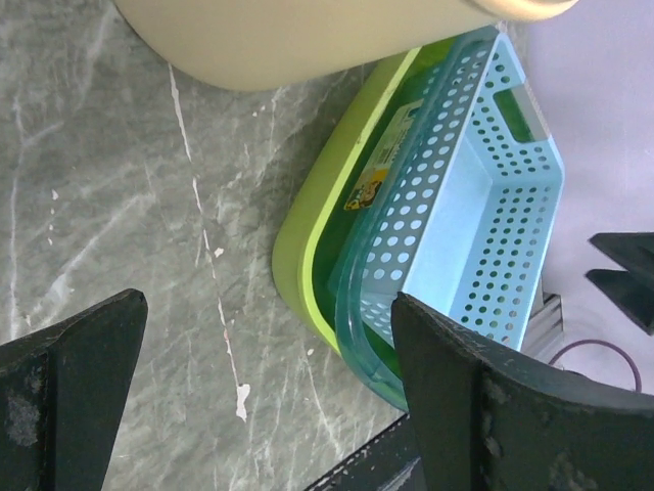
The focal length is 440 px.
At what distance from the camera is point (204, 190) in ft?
1.131

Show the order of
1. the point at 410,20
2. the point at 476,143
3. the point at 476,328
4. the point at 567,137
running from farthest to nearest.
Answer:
the point at 567,137
the point at 476,143
the point at 476,328
the point at 410,20

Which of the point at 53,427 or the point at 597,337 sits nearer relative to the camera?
the point at 53,427

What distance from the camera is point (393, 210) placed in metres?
0.350

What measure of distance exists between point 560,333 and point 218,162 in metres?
0.740

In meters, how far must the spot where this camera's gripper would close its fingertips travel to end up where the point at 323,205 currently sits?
0.185

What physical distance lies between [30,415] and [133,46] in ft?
0.969

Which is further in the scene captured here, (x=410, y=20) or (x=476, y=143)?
(x=476, y=143)

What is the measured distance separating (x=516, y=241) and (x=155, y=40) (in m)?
0.429

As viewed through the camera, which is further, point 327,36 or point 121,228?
point 121,228

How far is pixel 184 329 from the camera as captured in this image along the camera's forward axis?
1.109ft

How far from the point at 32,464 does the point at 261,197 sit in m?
0.316

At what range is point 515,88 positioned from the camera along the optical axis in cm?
46.2

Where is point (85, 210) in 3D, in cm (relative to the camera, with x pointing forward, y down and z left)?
(28.4, -2.4, 16.4)

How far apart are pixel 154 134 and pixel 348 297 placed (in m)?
0.187

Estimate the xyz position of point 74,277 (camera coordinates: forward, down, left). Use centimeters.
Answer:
(28.1, 2.2, 17.1)

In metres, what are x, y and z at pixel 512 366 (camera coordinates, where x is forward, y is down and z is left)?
(0.089, 0.023, -0.036)

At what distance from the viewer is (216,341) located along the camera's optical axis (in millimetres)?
358

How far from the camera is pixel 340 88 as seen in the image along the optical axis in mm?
442

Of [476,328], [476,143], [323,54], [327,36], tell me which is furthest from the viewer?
[476,143]

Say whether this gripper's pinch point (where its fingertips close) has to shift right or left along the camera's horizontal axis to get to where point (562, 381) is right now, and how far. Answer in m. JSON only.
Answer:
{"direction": "right", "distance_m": 0.062}

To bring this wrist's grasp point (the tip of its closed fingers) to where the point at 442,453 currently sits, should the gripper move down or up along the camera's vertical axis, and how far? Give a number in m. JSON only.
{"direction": "down", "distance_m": 0.029}

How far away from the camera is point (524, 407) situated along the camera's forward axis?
70 mm

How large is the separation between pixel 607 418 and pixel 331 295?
288mm

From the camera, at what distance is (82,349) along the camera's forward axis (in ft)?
0.319

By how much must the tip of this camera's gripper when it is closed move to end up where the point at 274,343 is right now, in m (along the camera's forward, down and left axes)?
(0.250, 0.070, 0.028)

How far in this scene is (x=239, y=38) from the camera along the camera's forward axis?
257 mm
